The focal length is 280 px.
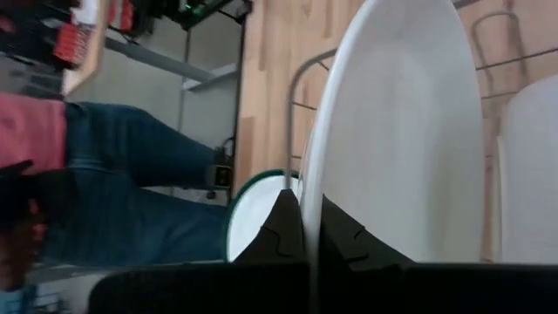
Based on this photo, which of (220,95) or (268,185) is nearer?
(268,185)

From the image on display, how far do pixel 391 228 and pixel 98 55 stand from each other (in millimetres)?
1589

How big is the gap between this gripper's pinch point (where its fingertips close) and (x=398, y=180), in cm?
8.6

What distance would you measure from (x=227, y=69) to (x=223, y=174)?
1.57 m

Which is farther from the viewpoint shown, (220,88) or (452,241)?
(220,88)

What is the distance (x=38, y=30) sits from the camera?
1.44 metres

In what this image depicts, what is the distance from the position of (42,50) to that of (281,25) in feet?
5.25

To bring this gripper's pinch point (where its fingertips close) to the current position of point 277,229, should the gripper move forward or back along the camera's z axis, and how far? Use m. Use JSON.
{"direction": "back", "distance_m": 0.036}

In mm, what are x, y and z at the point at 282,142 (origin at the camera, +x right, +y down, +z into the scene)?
(1, -28, 508)

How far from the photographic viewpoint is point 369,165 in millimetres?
154

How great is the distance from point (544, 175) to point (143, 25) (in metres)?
3.54

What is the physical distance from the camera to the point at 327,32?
469 millimetres

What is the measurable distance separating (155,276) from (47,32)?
1965 millimetres

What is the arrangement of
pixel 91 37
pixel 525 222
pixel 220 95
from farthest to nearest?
pixel 220 95
pixel 91 37
pixel 525 222

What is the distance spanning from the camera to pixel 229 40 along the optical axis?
2024 millimetres

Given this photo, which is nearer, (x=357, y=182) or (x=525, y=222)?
(x=357, y=182)

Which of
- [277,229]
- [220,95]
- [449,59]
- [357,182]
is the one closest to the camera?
[277,229]

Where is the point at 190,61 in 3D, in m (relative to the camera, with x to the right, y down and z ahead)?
(-0.779, -0.820, 2.386)

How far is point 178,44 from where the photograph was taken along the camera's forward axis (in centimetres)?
261.3

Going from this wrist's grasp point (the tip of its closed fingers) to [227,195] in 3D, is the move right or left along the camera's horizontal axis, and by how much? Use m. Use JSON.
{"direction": "left", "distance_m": 0.126}

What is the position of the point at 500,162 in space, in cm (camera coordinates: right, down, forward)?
(22.7, 0.5, 29.1)

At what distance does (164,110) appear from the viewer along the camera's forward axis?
8.171ft

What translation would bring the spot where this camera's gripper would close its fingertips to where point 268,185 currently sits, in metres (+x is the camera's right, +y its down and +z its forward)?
(-0.035, 0.027, 0.370)

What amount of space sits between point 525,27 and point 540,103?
84mm

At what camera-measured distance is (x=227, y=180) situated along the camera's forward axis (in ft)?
1.89

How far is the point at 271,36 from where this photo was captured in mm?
563

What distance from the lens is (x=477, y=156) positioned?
198mm
